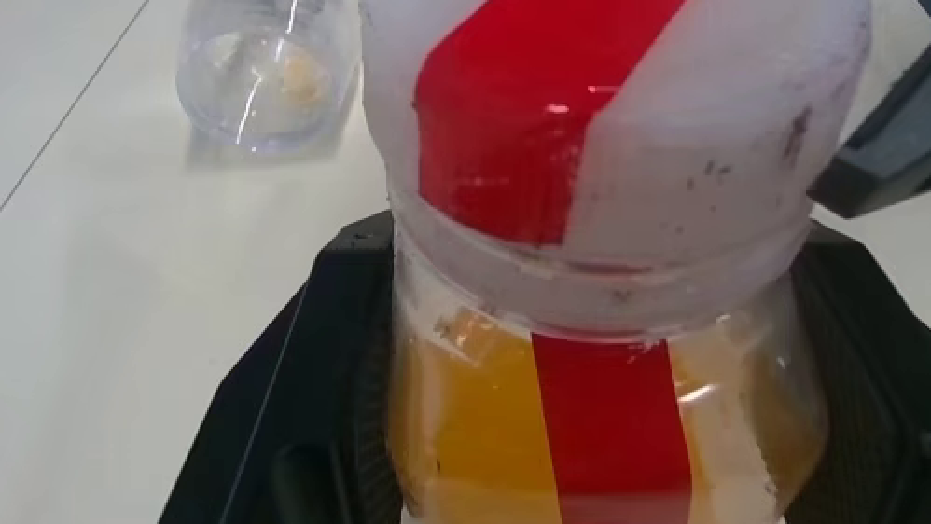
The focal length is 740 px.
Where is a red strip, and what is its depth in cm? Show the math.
Location: (612, 426)
Endpoints: (555, 476), (688, 459)
Span in the image = √((688 - 555)² + (476 - 459)²) = 134 px
True span ≈ 1.1 cm
Depth = focal length · true span / span in the image = 740 · 1.1 / 134 = 6.1 cm
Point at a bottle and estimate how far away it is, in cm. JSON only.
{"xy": [616, 43], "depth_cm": 5.7}
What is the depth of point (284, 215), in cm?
27.0
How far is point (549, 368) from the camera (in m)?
0.062
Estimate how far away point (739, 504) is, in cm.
6.5
